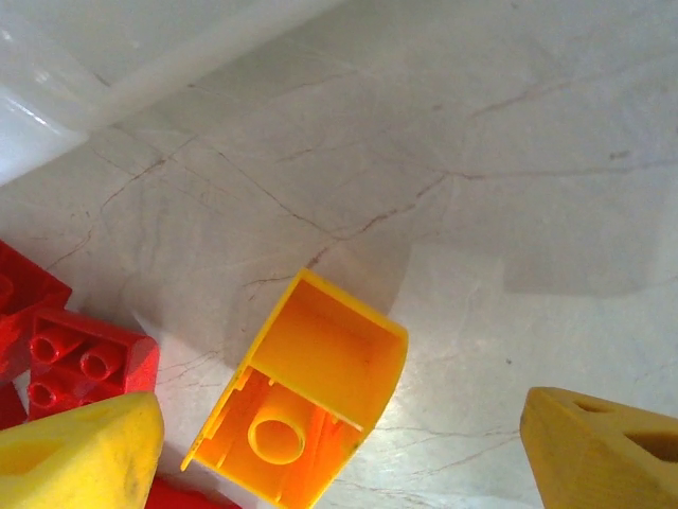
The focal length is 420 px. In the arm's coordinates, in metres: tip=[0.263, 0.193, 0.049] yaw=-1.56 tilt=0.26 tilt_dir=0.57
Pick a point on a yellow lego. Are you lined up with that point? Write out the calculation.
Yellow lego: pixel (307, 392)
Spot straight below the gripper: (340, 413)
Error right in the picture ≈ -0.007 m
Error up in the picture ≈ 0.007 m
Picture right, in the arm's axes = (cos(yaw), sin(yaw)) = (cos(-1.56), sin(-1.56)) = (0.011, -1.000)
Picture up, in the arm's axes = (-sin(yaw), cos(yaw)) = (1.000, 0.011)
Move = error right · picture right + error up · picture up = -0.007 · (0.011, -1.000) + 0.007 · (1.000, 0.011) = (0.007, 0.007) m
Goal = tip + move = (0.263, 0.193) + (0.007, 0.007) = (0.270, 0.200) m
Distance to move = √(0.007² + 0.007²) = 0.010 m
Lined up (within 0.02 m)? 0.010 < 0.02, so yes
